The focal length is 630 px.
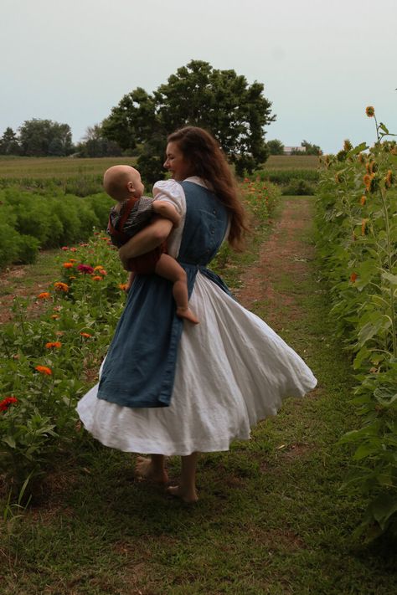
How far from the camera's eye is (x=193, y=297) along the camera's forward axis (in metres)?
2.89

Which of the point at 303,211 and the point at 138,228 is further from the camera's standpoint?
the point at 303,211

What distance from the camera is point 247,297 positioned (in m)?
7.52

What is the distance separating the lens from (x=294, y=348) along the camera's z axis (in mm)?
5559

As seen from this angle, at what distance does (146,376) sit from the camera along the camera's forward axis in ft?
8.88

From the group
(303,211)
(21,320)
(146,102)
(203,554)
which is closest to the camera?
(203,554)

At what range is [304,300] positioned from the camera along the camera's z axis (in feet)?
24.2

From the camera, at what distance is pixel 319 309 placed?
6.88m

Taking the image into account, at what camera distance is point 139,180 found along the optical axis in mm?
2748

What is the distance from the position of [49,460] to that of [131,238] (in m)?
1.17

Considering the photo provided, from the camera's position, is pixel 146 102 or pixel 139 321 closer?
pixel 139 321

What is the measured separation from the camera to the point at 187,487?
2998 mm

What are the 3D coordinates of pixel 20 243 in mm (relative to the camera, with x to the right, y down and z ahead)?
(-2733, -823, 9609)

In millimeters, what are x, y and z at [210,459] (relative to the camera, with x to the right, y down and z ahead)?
(68, 906, 3506)

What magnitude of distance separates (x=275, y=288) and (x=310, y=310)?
47.3 inches

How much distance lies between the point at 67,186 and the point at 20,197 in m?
12.1

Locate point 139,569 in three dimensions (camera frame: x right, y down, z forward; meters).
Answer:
(-0.24, 1.10, 2.52)

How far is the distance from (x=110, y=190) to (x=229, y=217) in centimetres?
63

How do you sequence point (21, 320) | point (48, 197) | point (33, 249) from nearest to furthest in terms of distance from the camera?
point (21, 320) < point (33, 249) < point (48, 197)

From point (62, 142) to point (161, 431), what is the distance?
77.1 m

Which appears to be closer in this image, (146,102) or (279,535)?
(279,535)

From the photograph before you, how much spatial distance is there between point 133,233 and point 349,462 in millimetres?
1755

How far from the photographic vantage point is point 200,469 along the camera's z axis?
3412 mm
